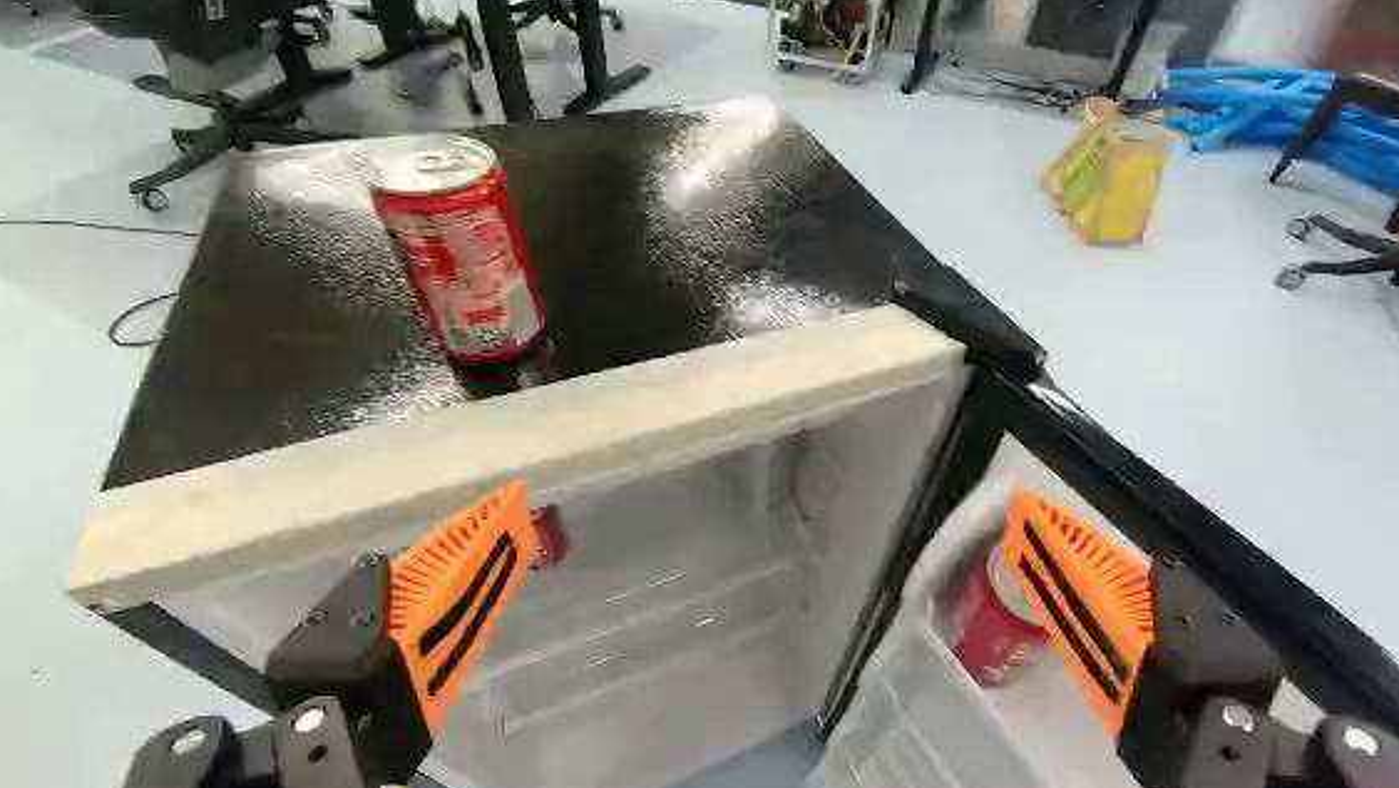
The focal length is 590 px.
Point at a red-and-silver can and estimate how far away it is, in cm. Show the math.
Pixel: (463, 247)
Opposite edges: (417, 141), (515, 355)
Size in pixels = sqrt((515 - 417)**2 + (355 - 141)**2) = 235 px
Real size ~ 11.4 cm
Distance from the camera = focal length * real size / size in pixels = 590 * 11.4 / 235 = 28.6 cm
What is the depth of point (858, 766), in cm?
62.6
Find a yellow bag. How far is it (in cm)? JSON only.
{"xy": [1104, 177], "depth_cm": 189.5}
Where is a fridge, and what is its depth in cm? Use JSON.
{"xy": [473, 411], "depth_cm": 29.8}
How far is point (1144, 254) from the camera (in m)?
1.955
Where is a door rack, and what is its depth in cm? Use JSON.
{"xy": [930, 742], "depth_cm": 45.4}
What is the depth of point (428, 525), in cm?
27.5
